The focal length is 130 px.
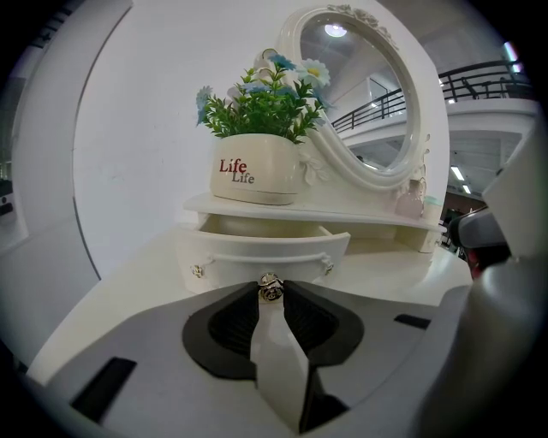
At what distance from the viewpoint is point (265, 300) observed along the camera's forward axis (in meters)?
0.103

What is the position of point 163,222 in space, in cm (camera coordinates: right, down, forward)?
(-27.9, 1.1, 27.1)

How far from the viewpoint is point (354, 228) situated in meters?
0.292

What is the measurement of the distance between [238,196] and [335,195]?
0.765ft

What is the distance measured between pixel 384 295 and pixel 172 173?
44.7 centimetres

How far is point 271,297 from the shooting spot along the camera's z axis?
0.334 feet

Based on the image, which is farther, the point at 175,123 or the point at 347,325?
the point at 175,123

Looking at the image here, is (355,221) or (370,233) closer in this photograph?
(355,221)

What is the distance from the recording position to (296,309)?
0.270 ft

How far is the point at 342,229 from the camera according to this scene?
0.928 ft

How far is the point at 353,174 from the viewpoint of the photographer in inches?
10.06

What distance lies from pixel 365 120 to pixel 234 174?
365mm

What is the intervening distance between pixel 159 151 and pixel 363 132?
0.492 m

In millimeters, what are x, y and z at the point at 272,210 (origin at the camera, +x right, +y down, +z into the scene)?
(0, -9, 130)

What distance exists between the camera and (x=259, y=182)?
128mm

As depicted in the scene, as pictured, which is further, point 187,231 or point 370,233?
point 370,233

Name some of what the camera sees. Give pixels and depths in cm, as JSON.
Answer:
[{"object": "small white drawer", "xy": [265, 249], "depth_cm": 10.0}]

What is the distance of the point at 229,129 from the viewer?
0.450 feet
